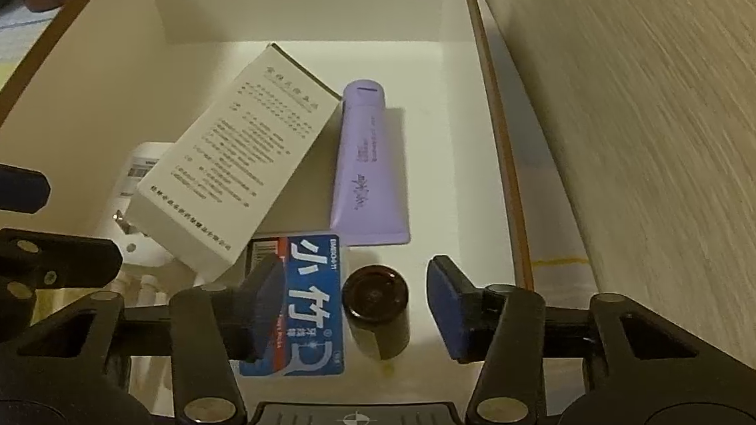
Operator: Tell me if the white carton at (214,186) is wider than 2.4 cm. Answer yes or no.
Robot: yes
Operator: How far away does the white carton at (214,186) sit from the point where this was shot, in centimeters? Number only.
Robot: 23.8
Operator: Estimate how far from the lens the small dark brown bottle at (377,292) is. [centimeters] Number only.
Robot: 17.2
